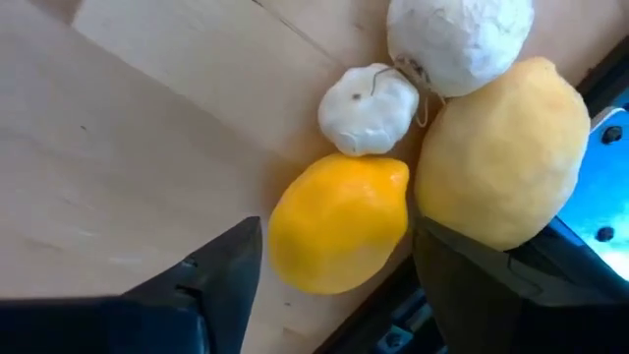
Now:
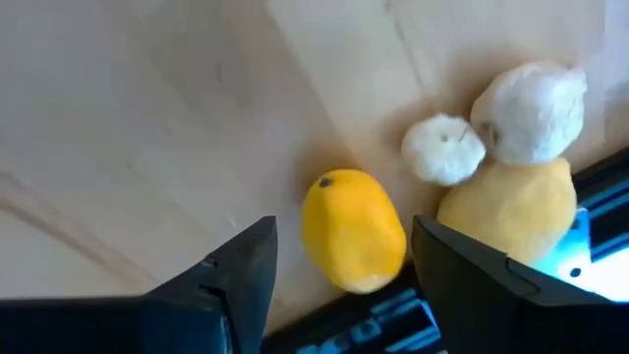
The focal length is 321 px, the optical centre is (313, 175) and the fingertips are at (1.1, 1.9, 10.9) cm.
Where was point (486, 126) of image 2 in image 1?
[403, 61]
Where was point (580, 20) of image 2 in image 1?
out of view
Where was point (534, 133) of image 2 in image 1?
[455, 44]
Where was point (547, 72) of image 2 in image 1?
out of view
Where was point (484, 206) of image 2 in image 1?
[449, 157]
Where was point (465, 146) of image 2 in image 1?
[383, 96]
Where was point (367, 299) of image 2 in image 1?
[383, 304]
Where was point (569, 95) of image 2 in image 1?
out of view
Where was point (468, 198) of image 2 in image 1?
[427, 154]
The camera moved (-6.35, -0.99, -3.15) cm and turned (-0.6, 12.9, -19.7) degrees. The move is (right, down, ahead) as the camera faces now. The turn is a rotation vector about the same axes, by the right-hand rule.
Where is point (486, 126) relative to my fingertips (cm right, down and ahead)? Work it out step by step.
Match in image 1: (403, 61)
Lens distortion: small
Without the rotation = (403, 61) rotated by (0.6, -12.9, 19.7) degrees = (362, 86)
Shift in x = 362 − 486 = -124 px
Pixels from centre = 362 − 313 = 49 px
Depth = (focal length × move right − pixels from centre × move ahead) ÷ shift = (321 × (-6.35) − 49 × (-3.15)) ÷ (-124) = (-2038.35 − (-154.35)) ÷ (-124) = -1884 ÷ (-124) = 15.2 cm
Right of the camera = (x − centre x) × depth ÷ focal length = (486 − 313) × 15.2 ÷ 321 = 8.2 cm
Down from the camera = (y − centre y) × depth ÷ focal length = (126 − 175) × 15.2 ÷ 321 = -2.3 cm
From the fingertips = (right, down, depth) − fingertips = (8.2, -2.3, 15.2) − (1.1, 1.9, 10.9) = (7.1, -4.2, 4.3) cm
Between the fingers? no
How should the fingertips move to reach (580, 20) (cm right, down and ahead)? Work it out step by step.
Match in image 1: out of view, so can't triangulate
Depth by eye ≈ 15.4 cm
Right of the camera ≈ 13.0 cm
Down from the camera ≈ -7.5 cm
From the fingertips = (right, down, depth) − fingertips = (13.0, -7.5, 15.4) − (1.1, 1.9, 10.9) = (11.9, -9.4, 4.5) cm
Between the fingers? no
